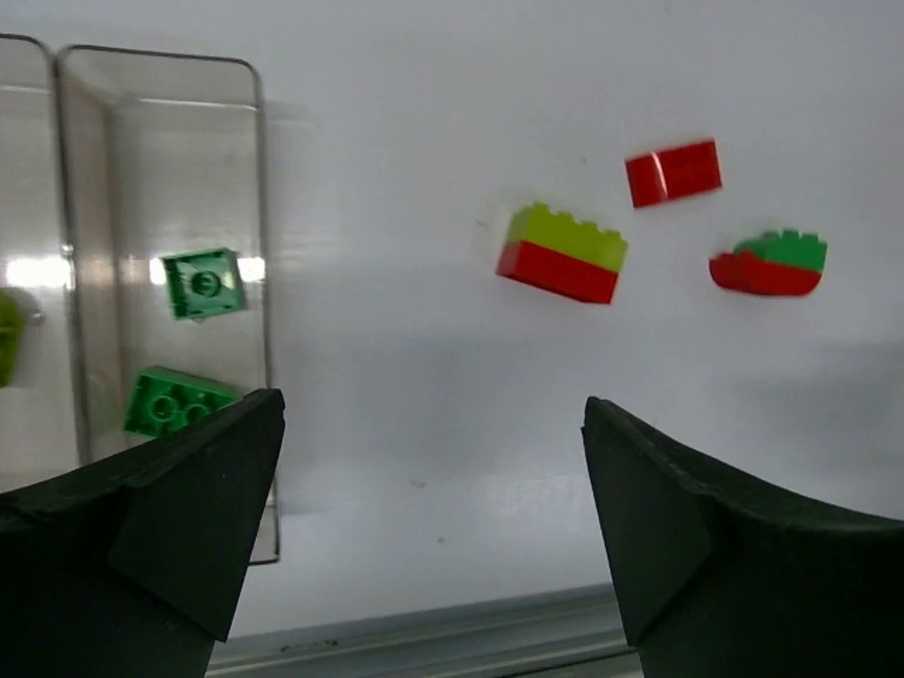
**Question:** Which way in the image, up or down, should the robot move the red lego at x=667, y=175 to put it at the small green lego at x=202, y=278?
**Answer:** down

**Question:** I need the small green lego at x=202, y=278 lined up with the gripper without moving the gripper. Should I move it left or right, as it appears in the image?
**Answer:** right

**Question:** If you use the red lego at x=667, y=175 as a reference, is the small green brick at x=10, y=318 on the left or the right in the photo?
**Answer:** left

